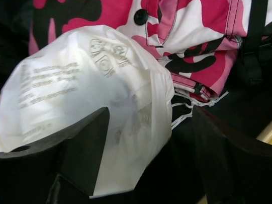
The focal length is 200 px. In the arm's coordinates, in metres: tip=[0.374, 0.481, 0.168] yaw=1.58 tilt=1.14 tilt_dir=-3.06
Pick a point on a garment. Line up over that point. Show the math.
Garment: at (196, 17)
Spot straight below the gripper: (150, 110)
Error right in the image ≈ 0.042 m
Error up in the image ≈ 0.104 m
Image right, in the arm's axes = (cos(yaw), sin(yaw)) = (cos(1.58), sin(1.58)) = (-0.009, 1.000)
Image up, in the arm's axes = (-sin(yaw), cos(yaw)) = (-1.000, -0.009)
Move = error right × image right + error up × image up = 0.042 × (-0.009, 1.000) + 0.104 × (-1.000, -0.009) = (-0.104, 0.041) m
Target = tip + move = (0.374, 0.481) + (-0.104, 0.041) = (0.270, 0.522) m
Distance to move = √((-0.104)² + 0.041²) = 0.112 m
Lined up to begin with (within 0.02 m)? 0.112 ≥ 0.02, so no
